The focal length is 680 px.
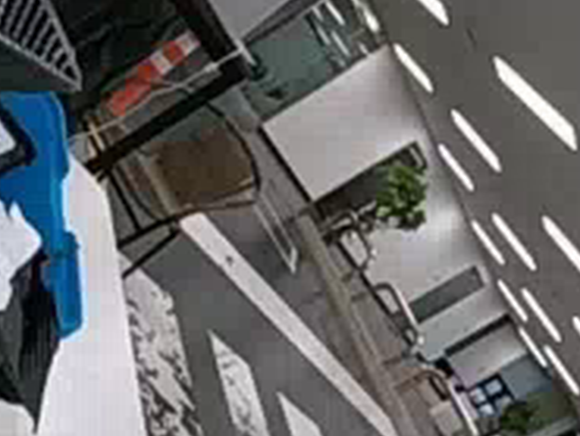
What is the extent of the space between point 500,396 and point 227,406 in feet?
19.281

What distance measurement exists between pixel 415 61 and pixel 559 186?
93.73 inches

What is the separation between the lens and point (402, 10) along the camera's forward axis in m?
7.615

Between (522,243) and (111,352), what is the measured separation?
297.68 inches

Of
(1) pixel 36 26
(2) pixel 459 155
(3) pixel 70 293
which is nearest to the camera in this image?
(1) pixel 36 26

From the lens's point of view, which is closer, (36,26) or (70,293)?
(36,26)

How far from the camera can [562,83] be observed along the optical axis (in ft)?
16.698

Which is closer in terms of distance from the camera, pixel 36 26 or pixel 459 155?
pixel 36 26

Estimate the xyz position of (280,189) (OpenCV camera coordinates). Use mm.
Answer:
(-93, -297, 7497)

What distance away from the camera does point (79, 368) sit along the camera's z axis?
59.7 centimetres

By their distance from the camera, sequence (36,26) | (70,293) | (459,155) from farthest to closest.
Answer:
(459,155) → (70,293) → (36,26)

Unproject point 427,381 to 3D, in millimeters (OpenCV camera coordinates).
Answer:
(1563, 1849, 7536)

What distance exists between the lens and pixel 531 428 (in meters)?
7.878

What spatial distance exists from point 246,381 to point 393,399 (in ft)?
12.847

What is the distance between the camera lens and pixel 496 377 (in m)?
8.191

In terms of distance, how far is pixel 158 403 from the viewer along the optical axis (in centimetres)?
252.0

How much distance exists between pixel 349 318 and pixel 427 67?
305.5 cm

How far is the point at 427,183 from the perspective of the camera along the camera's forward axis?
317.22 inches

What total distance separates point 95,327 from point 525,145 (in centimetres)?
662.5

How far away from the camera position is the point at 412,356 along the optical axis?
26.065ft

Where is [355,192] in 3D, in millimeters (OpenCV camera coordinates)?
(755, -275, 7754)

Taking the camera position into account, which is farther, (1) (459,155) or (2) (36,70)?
(1) (459,155)

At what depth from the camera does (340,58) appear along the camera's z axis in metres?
7.746
